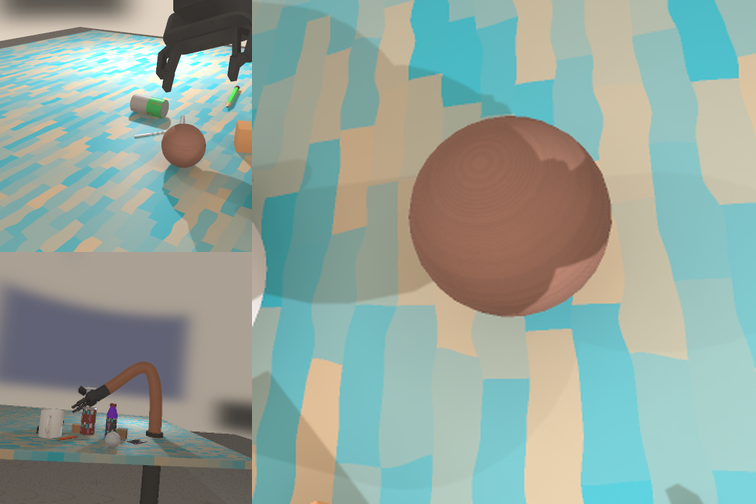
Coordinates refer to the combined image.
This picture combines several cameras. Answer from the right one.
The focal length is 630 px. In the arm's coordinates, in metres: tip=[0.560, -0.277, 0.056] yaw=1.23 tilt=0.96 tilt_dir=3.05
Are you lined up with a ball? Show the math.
Ball: at (510, 216)
Where the gripper would land if it went straight down: (591, 457)
Gap right in the image ≈ -0.005 m
Gap up in the image ≈ 0.047 m
Image right, in the arm's axes = (cos(yaw), sin(yaw)) = (cos(1.23), sin(1.23)) = (0.334, 0.942)
Image up, in the arm's axes = (-sin(yaw), cos(yaw)) = (-0.942, 0.334)
Move = gap right · image right + gap up · image up = -0.005 · (0.334, 0.942) + 0.047 · (-0.942, 0.334) = (-0.046, 0.011) m
New position = tip + move = (0.560, -0.277) + (-0.046, 0.011) = (0.514, -0.266) m
Distance to move = √((-0.046)² + 0.011²) = 0.047 m
Lined up (within 0.02 m)? 0.047 ≥ 0.02, so no
